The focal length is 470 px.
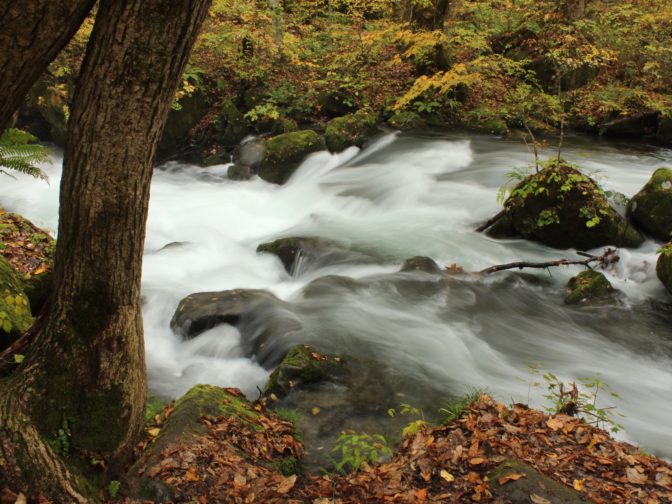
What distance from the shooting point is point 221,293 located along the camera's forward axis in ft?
22.0

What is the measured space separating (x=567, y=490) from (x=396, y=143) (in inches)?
470

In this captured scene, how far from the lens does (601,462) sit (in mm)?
3258

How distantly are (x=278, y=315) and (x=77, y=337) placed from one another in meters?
3.39

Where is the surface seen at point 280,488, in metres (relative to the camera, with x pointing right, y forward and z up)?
(-0.38, 3.15, -1.59)

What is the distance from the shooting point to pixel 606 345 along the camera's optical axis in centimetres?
643

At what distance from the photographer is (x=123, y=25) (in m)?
2.32

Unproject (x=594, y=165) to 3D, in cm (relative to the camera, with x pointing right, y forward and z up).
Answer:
(621, 1132, 207)

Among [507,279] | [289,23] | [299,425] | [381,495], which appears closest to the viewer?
[381,495]

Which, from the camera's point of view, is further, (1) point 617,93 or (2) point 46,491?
(1) point 617,93

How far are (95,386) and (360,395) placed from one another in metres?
2.54

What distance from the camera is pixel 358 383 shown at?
4.83 meters

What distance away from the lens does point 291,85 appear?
1591 cm

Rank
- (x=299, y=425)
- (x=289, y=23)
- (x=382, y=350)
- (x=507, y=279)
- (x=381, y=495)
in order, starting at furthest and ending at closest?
(x=289, y=23) → (x=507, y=279) → (x=382, y=350) → (x=299, y=425) → (x=381, y=495)

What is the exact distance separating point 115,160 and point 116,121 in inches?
8.1

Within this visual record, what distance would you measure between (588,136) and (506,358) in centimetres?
1117

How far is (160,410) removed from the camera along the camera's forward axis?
12.9ft

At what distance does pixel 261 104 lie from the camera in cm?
1528

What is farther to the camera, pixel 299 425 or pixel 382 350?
pixel 382 350

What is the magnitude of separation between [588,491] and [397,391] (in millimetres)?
2119

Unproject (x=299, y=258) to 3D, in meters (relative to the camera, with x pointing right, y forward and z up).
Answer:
(-0.66, 8.47, -0.12)

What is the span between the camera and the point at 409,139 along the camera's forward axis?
13957 mm

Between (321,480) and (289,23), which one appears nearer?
(321,480)
